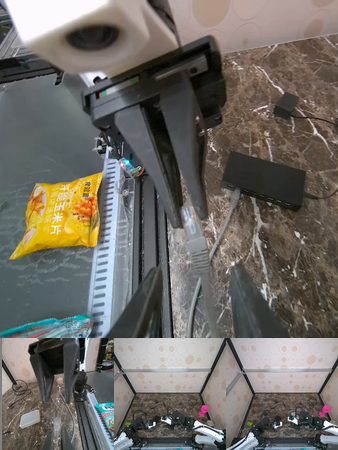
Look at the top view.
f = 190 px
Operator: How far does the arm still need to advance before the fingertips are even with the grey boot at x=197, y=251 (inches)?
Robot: 1.0
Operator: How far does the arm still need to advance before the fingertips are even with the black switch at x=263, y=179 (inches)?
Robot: 9.2
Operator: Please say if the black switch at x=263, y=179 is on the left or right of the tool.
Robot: right
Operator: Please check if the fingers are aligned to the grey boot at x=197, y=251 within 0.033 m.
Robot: yes
